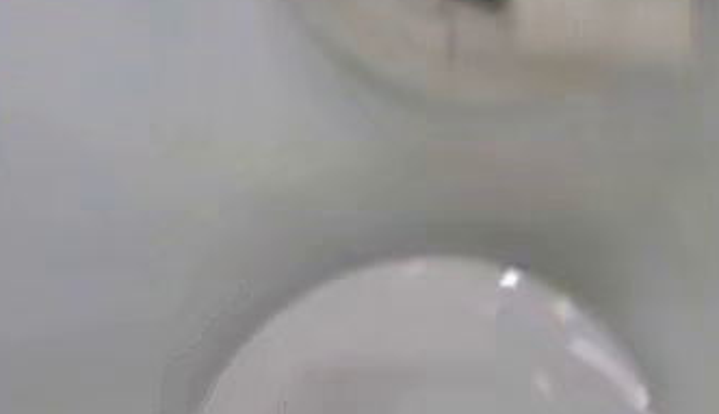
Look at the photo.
The photo places the surface at column 150, row 122 at a depth of 443 mm.
The distance from the camera to the surface at column 410, row 66 is 416 mm.
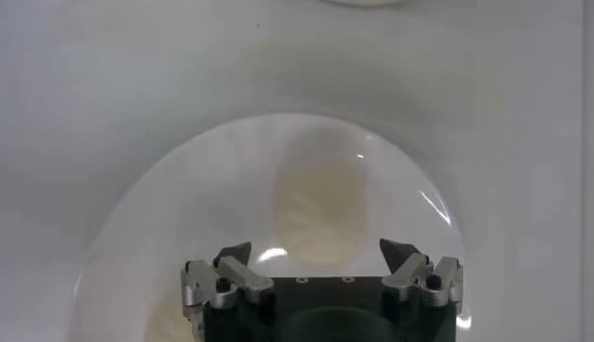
The photo places the surface at column 60, row 266 at a depth of 229 mm.
The distance from the camera to the surface at column 381, row 232 is 280 mm.
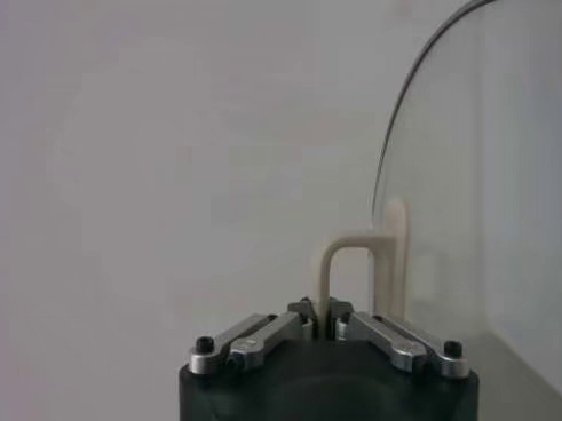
The photo places the surface at column 40, row 134 at a depth of 606 mm.
The distance from the camera to the surface at column 374, row 71 is 531 mm.
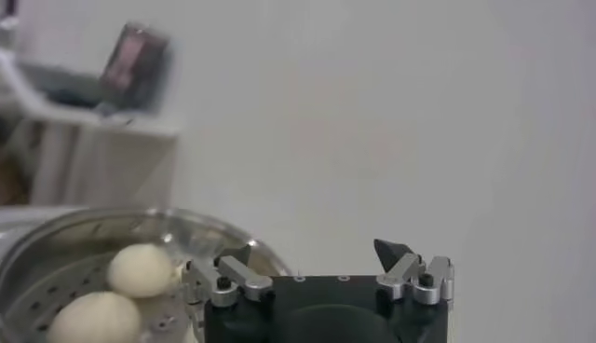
The photo places the surface at column 533, row 48 at a depth of 428 mm.
The distance from the camera to the surface at column 384, row 103 is 562 mm.
